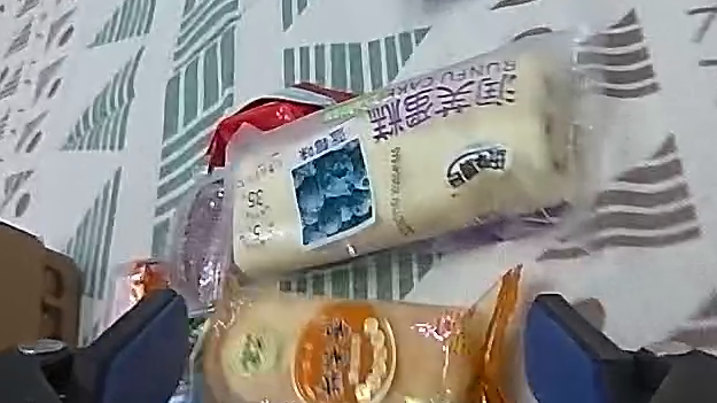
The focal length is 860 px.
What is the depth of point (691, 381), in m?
0.085
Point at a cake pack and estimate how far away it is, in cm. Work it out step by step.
Pixel: (399, 171)
Endpoints: (386, 88), (423, 241)
Size in pixels = √((423 - 386)² + (241 - 88)²) = 157 px
Actual size ≈ 4.4 cm
Depth = focal length × actual size / size in pixels = 860 × 4.4 / 157 = 24.1 cm
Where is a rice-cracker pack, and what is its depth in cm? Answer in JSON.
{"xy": [365, 361], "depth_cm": 20.8}
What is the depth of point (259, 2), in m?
0.385
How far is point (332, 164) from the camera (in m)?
0.250
